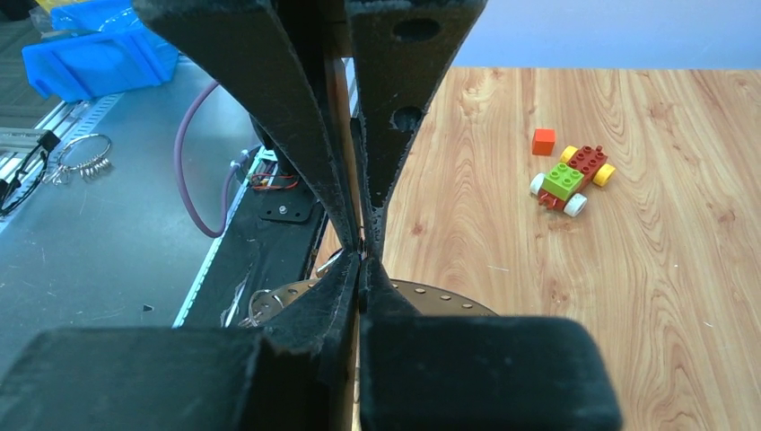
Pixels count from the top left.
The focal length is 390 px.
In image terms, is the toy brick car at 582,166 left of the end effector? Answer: No.
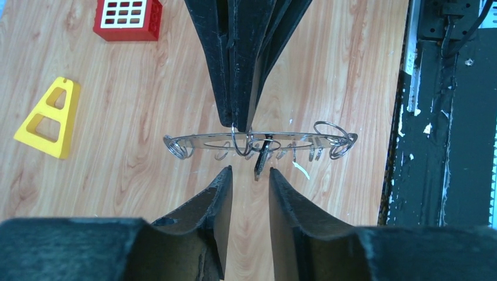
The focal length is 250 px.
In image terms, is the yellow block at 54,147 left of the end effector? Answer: Yes.
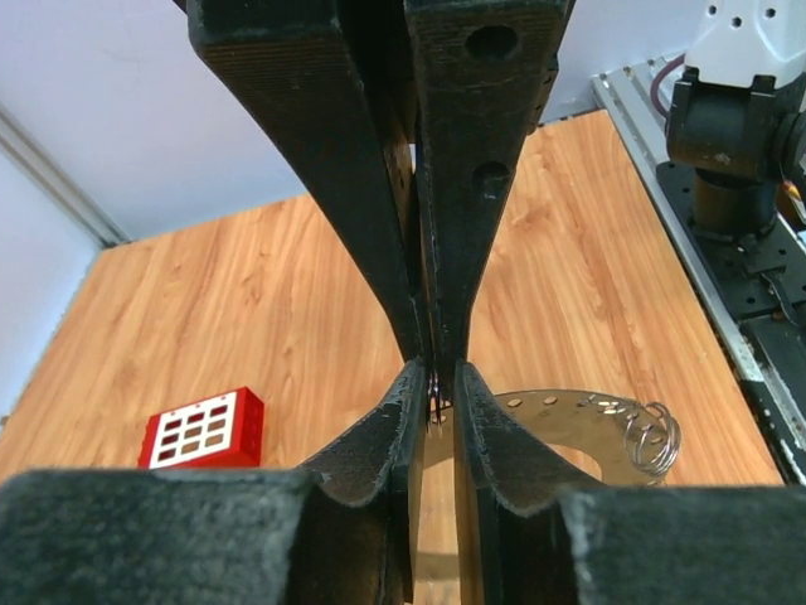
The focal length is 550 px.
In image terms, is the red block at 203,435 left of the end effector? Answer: Yes.
